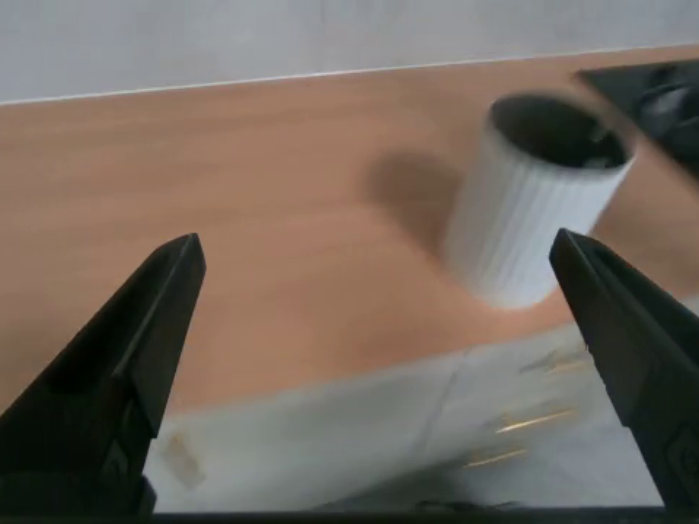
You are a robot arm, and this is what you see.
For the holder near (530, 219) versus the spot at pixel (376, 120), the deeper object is the spot at pixel (376, 120).
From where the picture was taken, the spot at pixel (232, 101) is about 797 millimetres away.
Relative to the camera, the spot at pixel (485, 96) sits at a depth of 839 millimetres.
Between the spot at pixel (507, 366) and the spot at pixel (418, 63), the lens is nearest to the spot at pixel (507, 366).
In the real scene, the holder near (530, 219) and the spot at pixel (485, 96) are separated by 475 millimetres, point to point.
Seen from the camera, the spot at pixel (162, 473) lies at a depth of 597 millimetres.
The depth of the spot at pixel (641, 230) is 642 millimetres.
